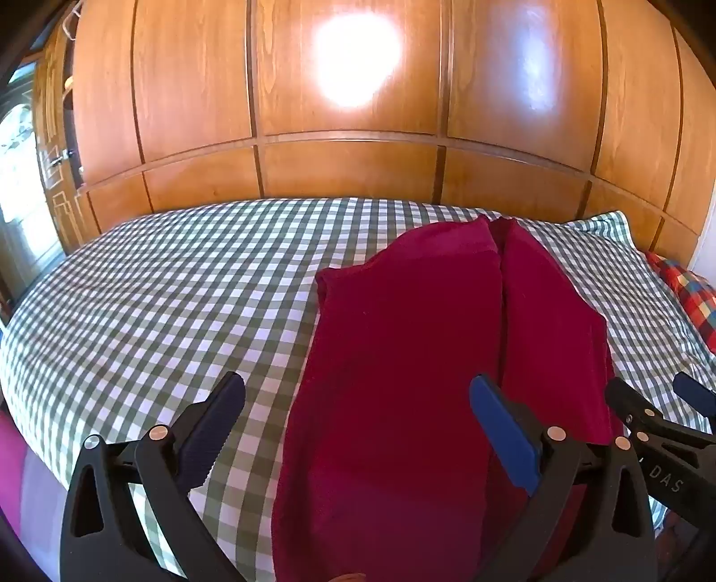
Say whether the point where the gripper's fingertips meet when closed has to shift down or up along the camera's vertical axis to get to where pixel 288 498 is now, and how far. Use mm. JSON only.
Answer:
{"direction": "down", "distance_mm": 90}

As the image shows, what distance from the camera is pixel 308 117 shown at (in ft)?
1.386

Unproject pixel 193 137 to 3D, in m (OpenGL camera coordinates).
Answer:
(-0.360, 0.347, -0.464)

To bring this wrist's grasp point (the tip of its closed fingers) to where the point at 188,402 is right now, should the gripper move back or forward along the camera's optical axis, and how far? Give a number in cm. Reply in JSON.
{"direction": "forward", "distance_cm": 6.1}

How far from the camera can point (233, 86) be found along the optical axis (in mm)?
396

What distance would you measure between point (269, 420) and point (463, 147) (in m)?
0.507

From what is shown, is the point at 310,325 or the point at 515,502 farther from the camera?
the point at 310,325

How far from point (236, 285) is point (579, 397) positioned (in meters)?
0.376

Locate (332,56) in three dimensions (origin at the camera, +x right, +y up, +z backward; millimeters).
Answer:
(-37, 406, -342)

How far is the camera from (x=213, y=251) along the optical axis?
0.381 meters

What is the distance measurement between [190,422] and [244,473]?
123mm

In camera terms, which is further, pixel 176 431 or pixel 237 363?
pixel 237 363

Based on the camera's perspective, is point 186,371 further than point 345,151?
No

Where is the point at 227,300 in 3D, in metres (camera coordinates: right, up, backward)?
(-0.146, -0.008, -0.294)

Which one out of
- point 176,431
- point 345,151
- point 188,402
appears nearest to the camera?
point 176,431

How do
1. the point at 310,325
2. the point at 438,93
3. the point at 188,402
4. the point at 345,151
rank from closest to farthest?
the point at 188,402, the point at 310,325, the point at 438,93, the point at 345,151

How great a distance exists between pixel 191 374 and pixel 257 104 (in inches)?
19.04

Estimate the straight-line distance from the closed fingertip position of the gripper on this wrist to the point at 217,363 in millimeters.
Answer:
161

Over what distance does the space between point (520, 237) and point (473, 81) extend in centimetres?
29.8

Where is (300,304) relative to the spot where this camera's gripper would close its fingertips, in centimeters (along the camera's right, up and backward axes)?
(-5.6, 2.3, -15.8)

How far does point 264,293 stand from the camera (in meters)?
0.304

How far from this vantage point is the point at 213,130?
0.456 m

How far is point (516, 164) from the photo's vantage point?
0.424 meters

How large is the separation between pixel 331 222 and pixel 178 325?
0.271 metres

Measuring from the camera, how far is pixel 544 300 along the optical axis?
0.756 ft

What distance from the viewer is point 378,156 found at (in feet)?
1.507

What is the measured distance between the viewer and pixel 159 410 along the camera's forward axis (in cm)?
18.1
